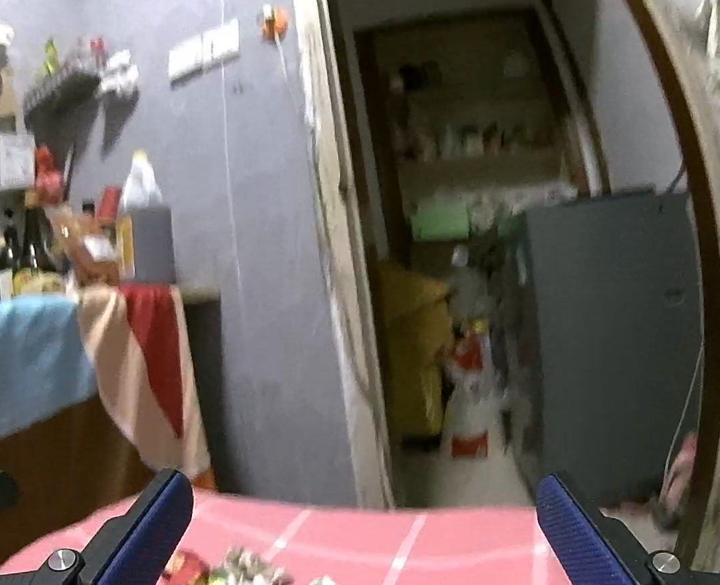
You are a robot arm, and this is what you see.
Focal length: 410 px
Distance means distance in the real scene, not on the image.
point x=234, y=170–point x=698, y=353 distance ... 117 cm
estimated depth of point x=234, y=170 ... 70 cm
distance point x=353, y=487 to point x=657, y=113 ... 128 cm
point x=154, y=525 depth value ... 7 cm
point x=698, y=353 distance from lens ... 81 cm
